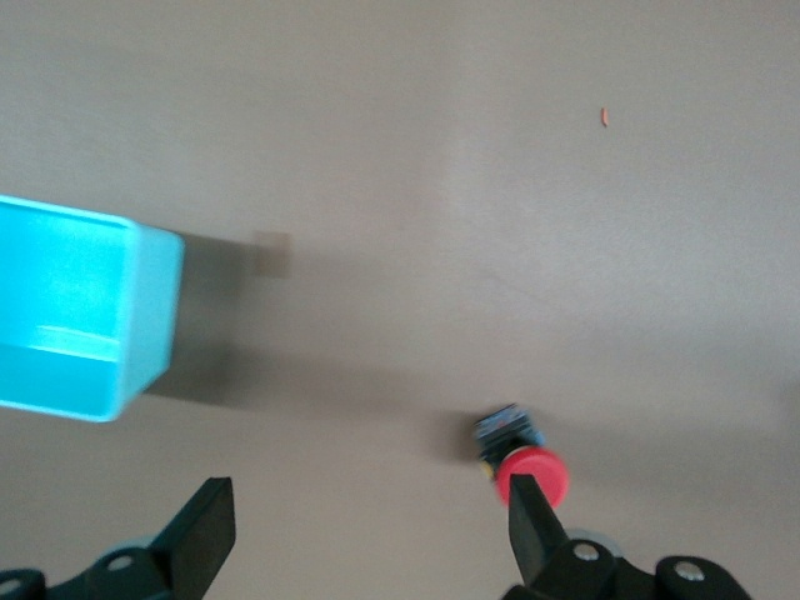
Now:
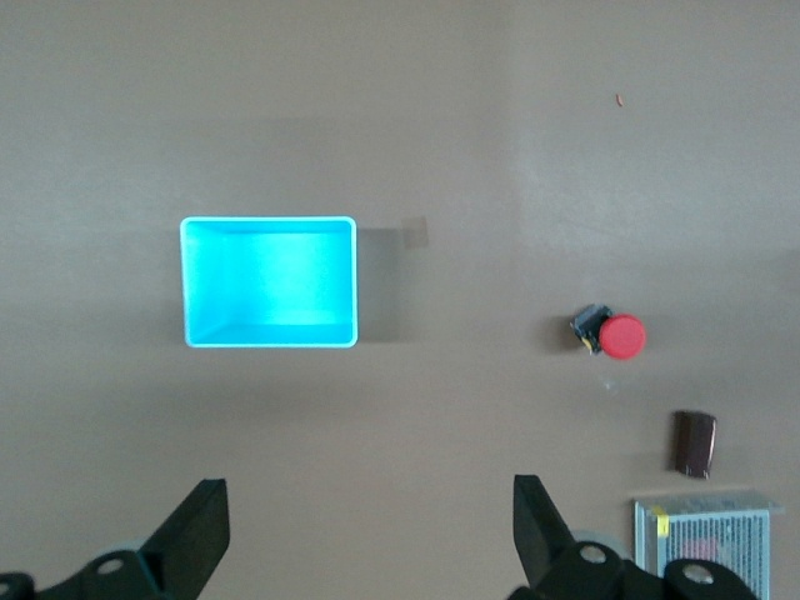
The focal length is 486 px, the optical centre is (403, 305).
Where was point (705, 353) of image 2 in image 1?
[656, 498]
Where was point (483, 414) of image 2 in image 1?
[328, 527]
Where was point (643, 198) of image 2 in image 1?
[612, 266]
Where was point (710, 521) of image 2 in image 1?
out of view
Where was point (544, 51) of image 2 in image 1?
[508, 22]
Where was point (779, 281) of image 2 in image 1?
[778, 419]
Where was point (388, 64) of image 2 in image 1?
out of view
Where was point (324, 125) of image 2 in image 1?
[160, 68]
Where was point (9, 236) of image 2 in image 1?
out of view
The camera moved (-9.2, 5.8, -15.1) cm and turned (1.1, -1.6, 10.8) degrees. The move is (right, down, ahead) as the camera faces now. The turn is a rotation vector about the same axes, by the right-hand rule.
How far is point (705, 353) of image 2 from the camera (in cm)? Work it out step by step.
In image 1: (656, 498)
Lens distortion: small
Corrected for the turn = (656, 498) rotated by (-1.1, 1.6, -10.8) degrees = (709, 459)
Disparity in y = 459 - 353 = 106 px
Pixels from centre = 459 - 305 = 154 px
Depth = (focal length × move down - pixels from centre × move ahead) / disparity = (486 × 5.8 - 154 × (-15.1)) / 106 = (2818.8 - (-2325.4)) / 106 = 5144.2 / 106 = 48.5 cm
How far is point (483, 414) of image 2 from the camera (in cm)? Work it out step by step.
In image 1: (328, 527)
Lens distortion: small
Corrected for the turn = (328, 527) rotated by (-1.1, 1.6, -10.8) degrees = (385, 547)
Disparity in y = 547 - 414 = 133 px
Pixels from centre = 547 - 305 = 242 px
Depth = (focal length × move down - pixels from centre × move ahead) / disparity = (486 × 5.8 - 242 × (-15.1)) / 133 = (2818.8 - (-3654.2)) / 133 = 6473 / 133 = 48.7 cm
